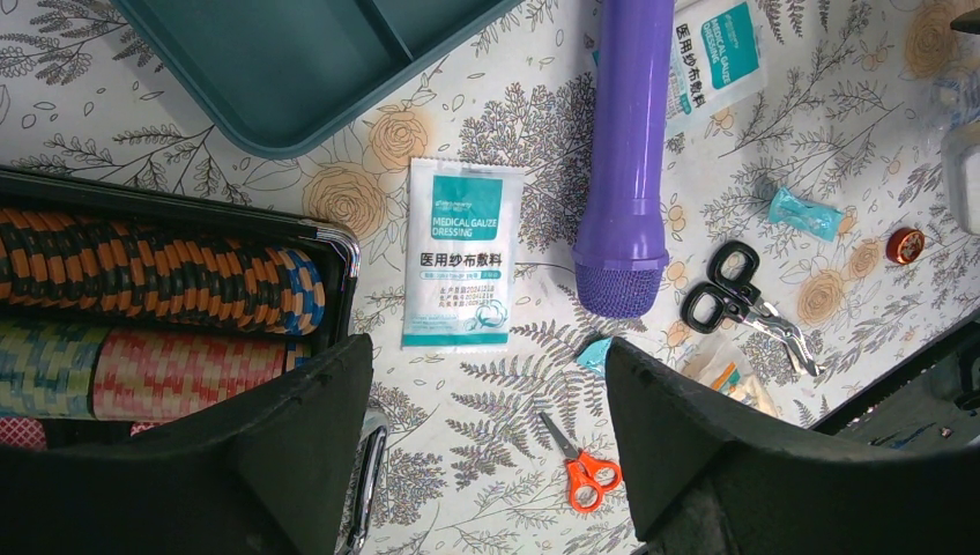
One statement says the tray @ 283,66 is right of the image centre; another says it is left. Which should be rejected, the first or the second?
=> the first
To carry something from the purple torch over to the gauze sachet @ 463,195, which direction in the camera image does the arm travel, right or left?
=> left
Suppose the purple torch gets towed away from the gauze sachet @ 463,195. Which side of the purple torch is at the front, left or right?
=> right
